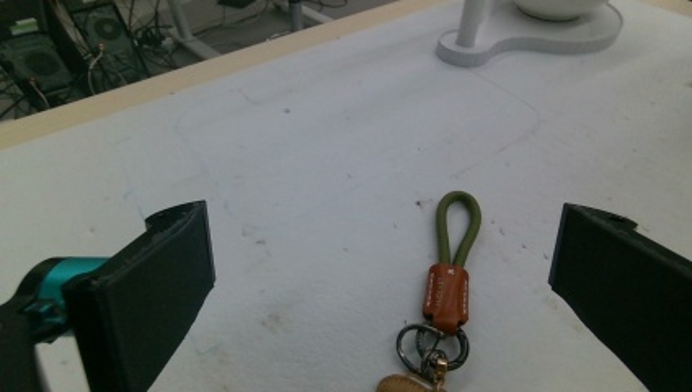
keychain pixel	448,276
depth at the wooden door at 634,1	no wooden door in view
